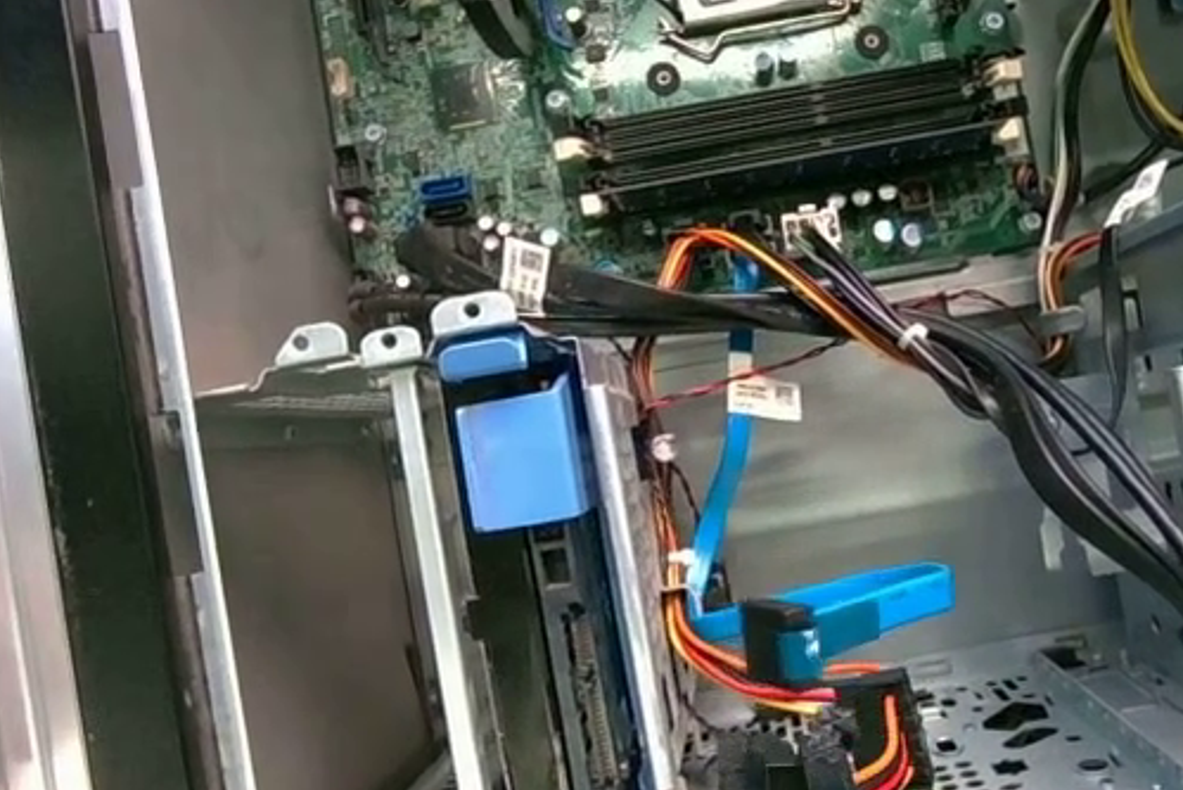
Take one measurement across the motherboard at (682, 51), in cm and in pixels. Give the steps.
True size ≈ 24.5 cm
Edge pixels: (323, 51), (1015, 51)
Size in pixels = 1015 - 323 = 692 px
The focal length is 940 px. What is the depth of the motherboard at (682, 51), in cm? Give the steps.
Distance from the camera = focal length × true size / size in pixels = 940 × 24.5 / 692 = 33.3 cm
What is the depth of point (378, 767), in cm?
27.9
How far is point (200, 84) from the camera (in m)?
0.253
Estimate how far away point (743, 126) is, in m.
0.323
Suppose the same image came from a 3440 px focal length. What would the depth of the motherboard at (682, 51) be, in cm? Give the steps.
Distance from the camera = focal length × true size / size in pixels = 3440 × 24.5 / 692 = 121.8 cm
